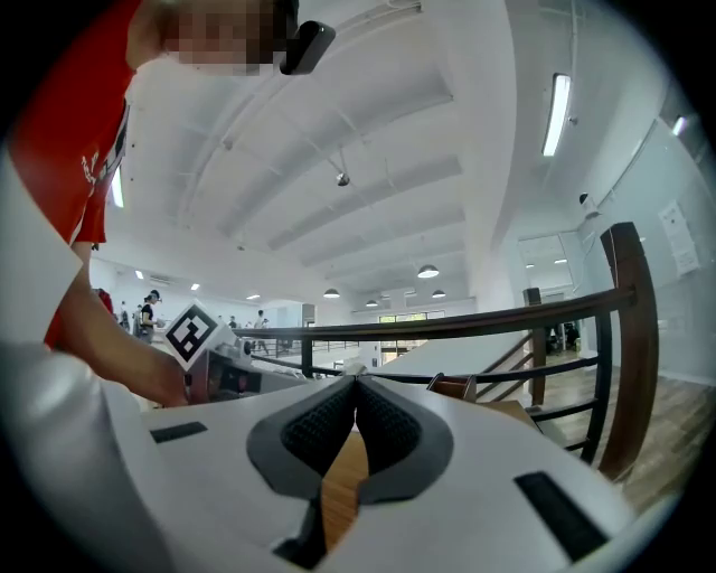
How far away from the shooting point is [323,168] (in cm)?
265.9

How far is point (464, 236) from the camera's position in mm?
4592

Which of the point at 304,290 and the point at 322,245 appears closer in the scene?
the point at 322,245

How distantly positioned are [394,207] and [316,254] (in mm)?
3161

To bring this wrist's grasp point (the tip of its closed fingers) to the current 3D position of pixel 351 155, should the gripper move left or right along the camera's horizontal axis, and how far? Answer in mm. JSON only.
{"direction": "left", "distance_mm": 120}

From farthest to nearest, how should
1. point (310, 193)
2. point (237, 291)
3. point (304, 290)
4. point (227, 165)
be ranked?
point (304, 290)
point (237, 291)
point (310, 193)
point (227, 165)

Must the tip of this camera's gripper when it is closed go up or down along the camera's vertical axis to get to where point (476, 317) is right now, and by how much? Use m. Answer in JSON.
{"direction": "down", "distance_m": 0.050}

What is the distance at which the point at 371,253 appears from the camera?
219.69 inches

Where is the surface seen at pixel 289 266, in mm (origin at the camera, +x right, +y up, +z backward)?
(-2510, 758, -5769)

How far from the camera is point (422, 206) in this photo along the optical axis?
3719 millimetres

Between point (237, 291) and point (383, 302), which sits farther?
point (383, 302)

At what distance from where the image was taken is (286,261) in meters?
5.742

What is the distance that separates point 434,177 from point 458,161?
21.81 inches

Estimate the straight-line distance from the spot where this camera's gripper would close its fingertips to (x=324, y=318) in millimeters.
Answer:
6610

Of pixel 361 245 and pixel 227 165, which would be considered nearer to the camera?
pixel 227 165

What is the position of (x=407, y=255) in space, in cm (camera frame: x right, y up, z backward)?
(167.2, 111.4, -563.5)

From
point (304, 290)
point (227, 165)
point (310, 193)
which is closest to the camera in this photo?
point (227, 165)

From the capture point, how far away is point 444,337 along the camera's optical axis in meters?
0.576

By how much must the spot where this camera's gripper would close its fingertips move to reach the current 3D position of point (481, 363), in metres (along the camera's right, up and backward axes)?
(1.417, -0.814, -1.498)

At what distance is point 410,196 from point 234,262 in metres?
5.260

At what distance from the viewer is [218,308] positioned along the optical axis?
186.83 inches

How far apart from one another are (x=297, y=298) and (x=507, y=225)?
605.2 cm

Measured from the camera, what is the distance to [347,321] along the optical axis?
23.352 ft

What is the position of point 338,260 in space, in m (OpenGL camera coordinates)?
(-0.736, 0.984, -5.885)

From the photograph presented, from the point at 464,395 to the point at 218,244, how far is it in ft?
19.688

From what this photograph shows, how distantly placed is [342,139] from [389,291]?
531.0cm

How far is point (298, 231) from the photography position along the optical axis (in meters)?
4.456
